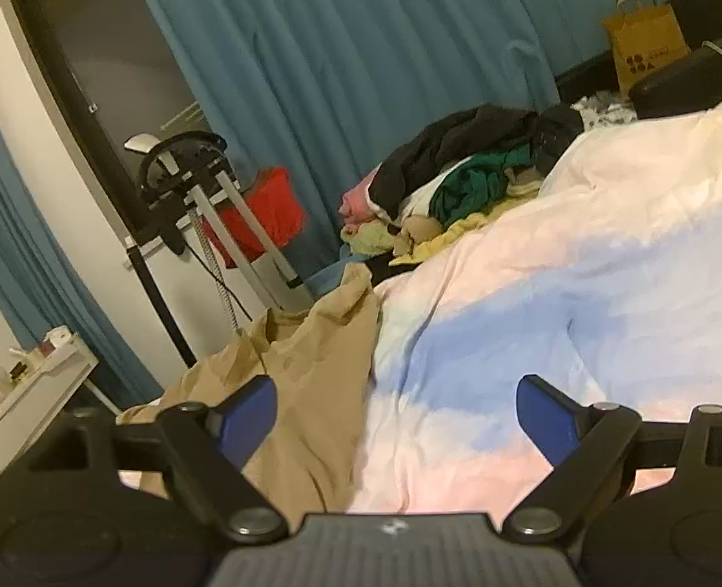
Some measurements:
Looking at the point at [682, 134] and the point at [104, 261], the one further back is the point at [104, 261].
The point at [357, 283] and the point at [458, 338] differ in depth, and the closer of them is the point at [458, 338].
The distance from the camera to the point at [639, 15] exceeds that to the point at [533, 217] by 56.3 cm.
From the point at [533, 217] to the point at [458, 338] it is 20.2 cm.
